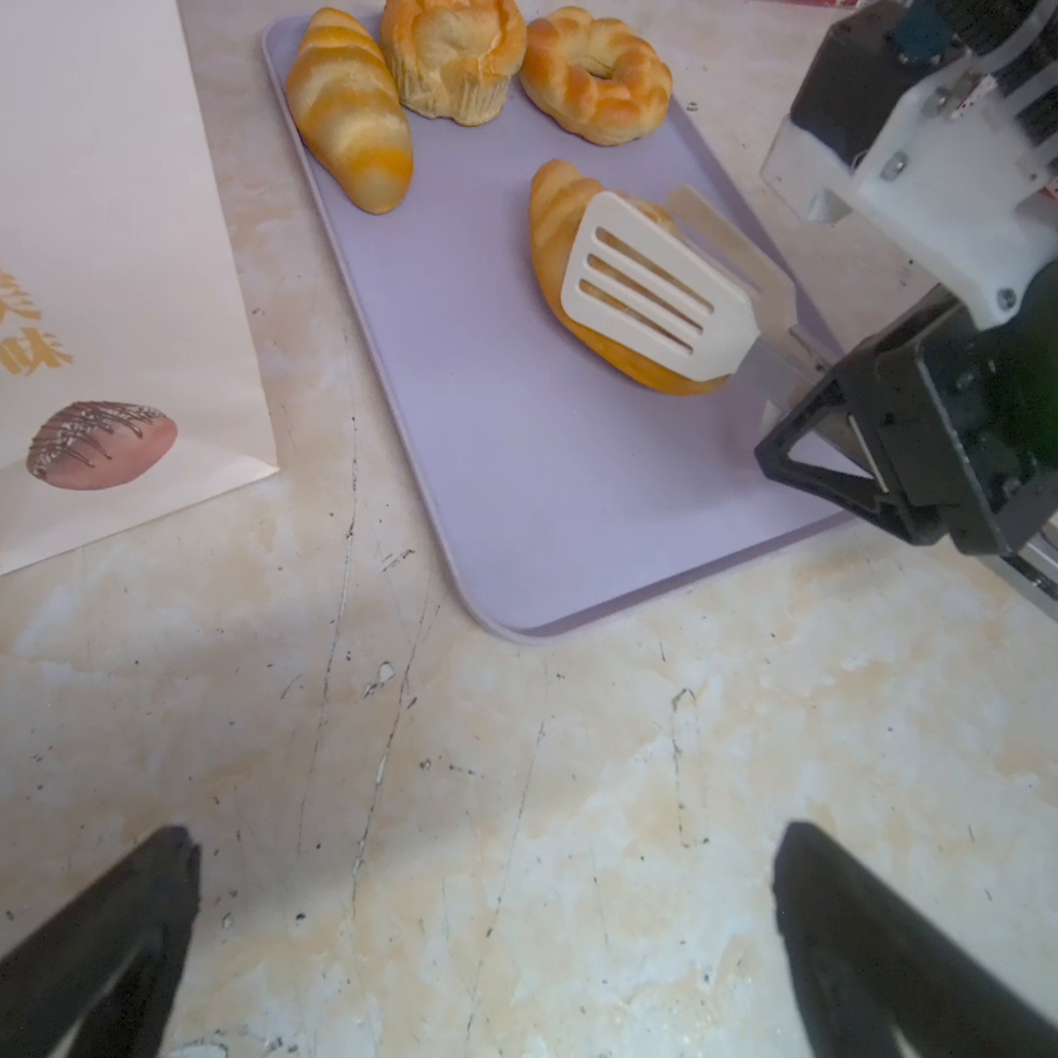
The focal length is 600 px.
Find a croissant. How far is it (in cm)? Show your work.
Pixel: (340, 85)
Endpoints: (300, 133), (397, 91)
Span in the image = √((397 - 300)² + (133 - 91)²) = 106 px
Real span ≈ 5.4 cm
Depth = focal length · real span / span in the image = 600 · 5.4 / 106 = 30.6 cm
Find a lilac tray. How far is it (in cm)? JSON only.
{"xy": [599, 494], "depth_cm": 28.4}
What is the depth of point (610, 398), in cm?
30.7
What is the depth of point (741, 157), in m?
0.428
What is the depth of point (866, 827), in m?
0.251
